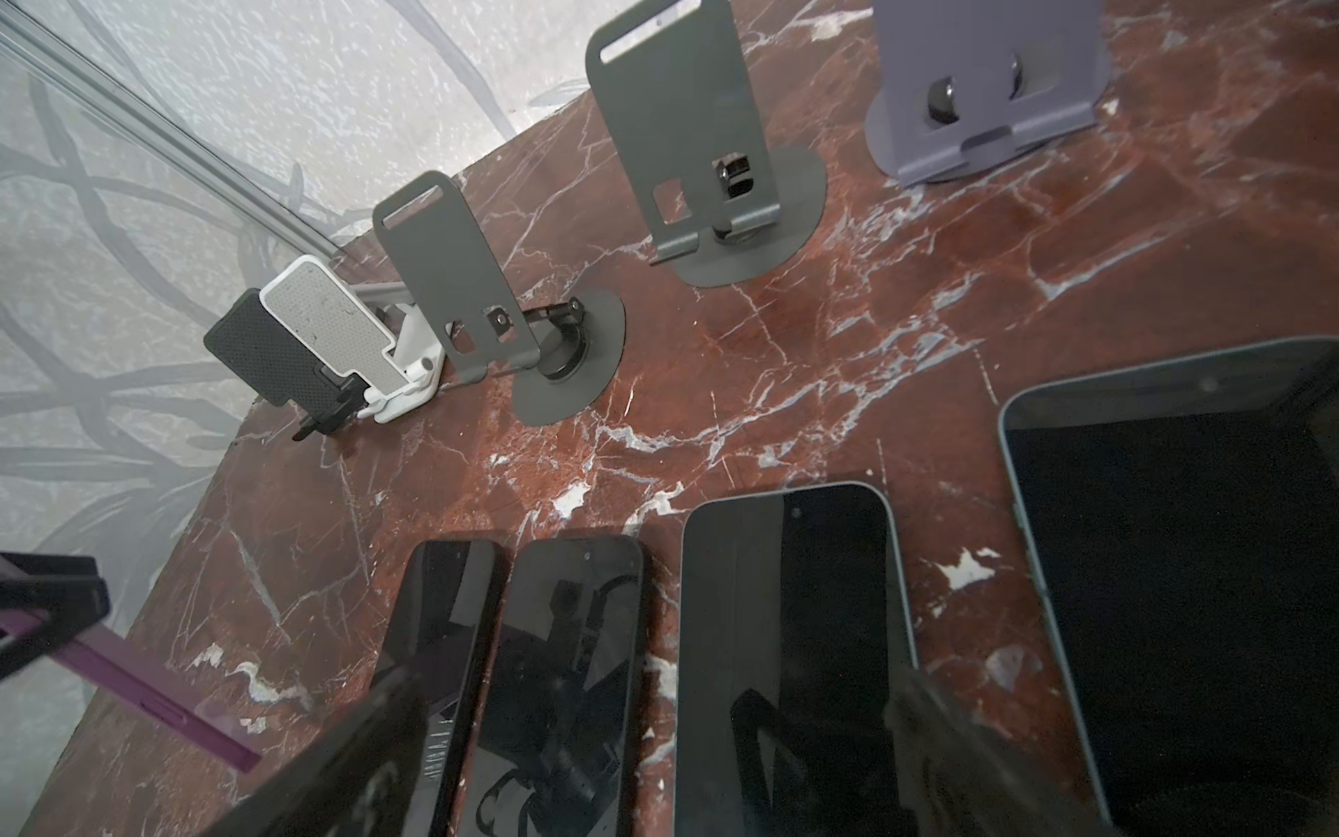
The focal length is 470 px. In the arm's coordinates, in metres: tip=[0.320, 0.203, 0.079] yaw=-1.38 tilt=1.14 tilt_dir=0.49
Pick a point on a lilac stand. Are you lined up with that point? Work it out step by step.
Lilac stand: at (95, 655)
Spot straight below the gripper: (761, 710)
Gap right in the picture: about -0.228 m
Gap up in the picture: about 0.021 m
Picture right, in the arm's axes = (cos(yaw), sin(yaw)) = (cos(-1.38), sin(-1.38)) = (0.190, -0.982)
Picture up, in the arm's axes = (-sin(yaw), cos(yaw)) = (0.982, 0.190)
Move = gap right * picture right + gap up * picture up = -0.228 * (0.190, -0.982) + 0.021 * (0.982, 0.190) = (-0.023, 0.228) m
Goal = tip + move = (0.320, 0.203) + (-0.023, 0.228) = (0.297, 0.431) m
Length of the move = sqrt((-0.023)^2 + 0.228^2) = 0.229 m
Lined up (within 0.02 m)? 0.229 >= 0.02, so no
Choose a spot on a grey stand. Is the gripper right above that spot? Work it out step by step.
Grey stand: at (560, 344)
Spot straight below the gripper: (761, 710)
Gap right in the picture: about -0.096 m
Gap up in the picture: about 0.177 m
Picture right, in the arm's axes = (cos(yaw), sin(yaw)) = (cos(-1.38), sin(-1.38)) = (0.190, -0.982)
Picture up, in the arm's axes = (-sin(yaw), cos(yaw)) = (0.982, 0.190)
Move = gap right * picture right + gap up * picture up = -0.096 * (0.190, -0.982) + 0.177 * (0.982, 0.190) = (0.156, 0.128) m
Goal = tip + move = (0.320, 0.203) + (0.156, 0.128) = (0.476, 0.331) m
Length of the move = sqrt(0.156^2 + 0.128^2) = 0.202 m
Lined up (within 0.02 m)? 0.202 >= 0.02, so no
